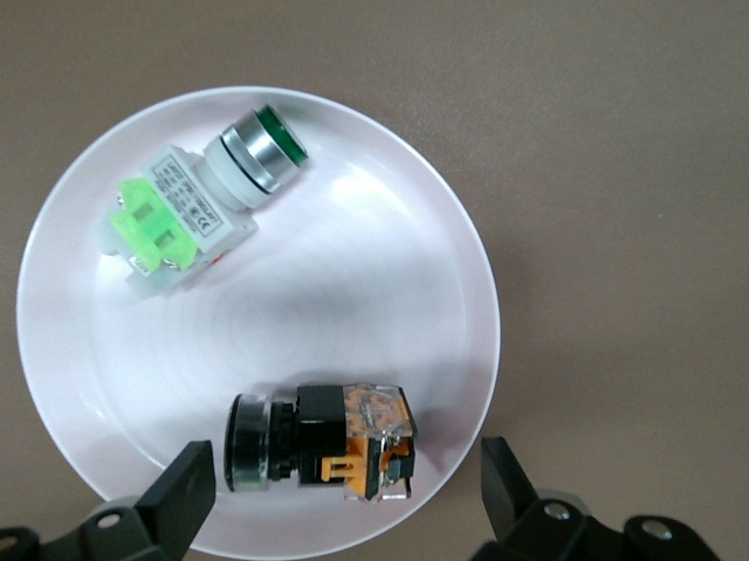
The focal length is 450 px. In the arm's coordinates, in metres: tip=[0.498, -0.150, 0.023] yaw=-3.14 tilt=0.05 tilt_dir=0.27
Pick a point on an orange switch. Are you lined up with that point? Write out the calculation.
Orange switch: pixel (322, 442)
Where the gripper would land: (347, 446)
Gap right in the picture ≈ -0.008 m
Gap up in the picture ≈ 0.004 m
Picture right, in the arm's axes = (cos(yaw), sin(yaw)) = (cos(-3.14), sin(-3.14)) = (-1.000, -0.002)
Picture up, in the arm's axes = (-sin(yaw), cos(yaw)) = (0.002, -1.000)
Move = gap right × picture right + gap up × picture up = -0.008 × (-1.000, -0.002) + 0.004 × (0.002, -1.000) = (0.008, -0.004) m
New position = tip + move = (0.498, -0.150) + (0.008, -0.004) = (0.506, -0.154) m
Distance to move = √(0.008² + (-0.004)²) = 0.009 m
Lined up (within 0.02 m)? 0.009 < 0.02, so yes
